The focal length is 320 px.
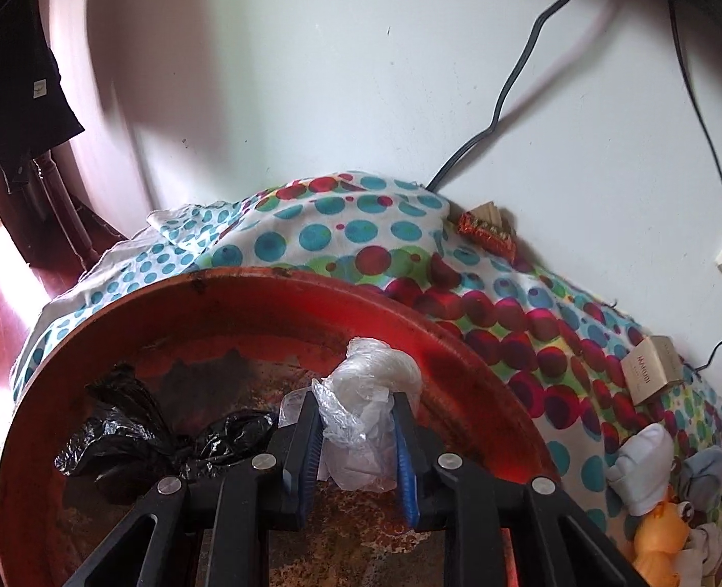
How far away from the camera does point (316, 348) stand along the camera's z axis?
19.5 cm

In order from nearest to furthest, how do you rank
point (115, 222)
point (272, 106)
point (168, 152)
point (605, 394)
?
point (605, 394), point (272, 106), point (168, 152), point (115, 222)

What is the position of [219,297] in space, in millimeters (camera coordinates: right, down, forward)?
(-89, 1, 183)

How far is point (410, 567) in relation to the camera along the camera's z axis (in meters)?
0.11

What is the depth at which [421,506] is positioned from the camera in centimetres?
6.5

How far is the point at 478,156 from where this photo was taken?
0.26m

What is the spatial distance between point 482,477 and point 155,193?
0.86 metres

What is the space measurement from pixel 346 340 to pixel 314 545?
0.396 feet

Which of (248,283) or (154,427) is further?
(248,283)

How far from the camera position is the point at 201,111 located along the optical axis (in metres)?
0.40

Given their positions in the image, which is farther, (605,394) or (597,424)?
(605,394)

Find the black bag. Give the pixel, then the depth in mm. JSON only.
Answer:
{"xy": [141, 440], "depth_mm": 105}

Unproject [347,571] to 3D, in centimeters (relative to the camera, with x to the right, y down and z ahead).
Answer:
(-0.6, 13.4, 10.8)

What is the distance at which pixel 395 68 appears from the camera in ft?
0.79

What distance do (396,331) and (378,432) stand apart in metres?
0.07

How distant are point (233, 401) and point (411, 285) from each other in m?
0.15

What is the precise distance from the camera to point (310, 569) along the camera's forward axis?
0.352ft

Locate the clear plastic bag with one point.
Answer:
[371,405]

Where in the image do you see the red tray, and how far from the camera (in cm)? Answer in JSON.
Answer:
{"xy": [458, 353], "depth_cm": 15.6}

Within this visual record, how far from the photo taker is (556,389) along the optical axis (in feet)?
0.61
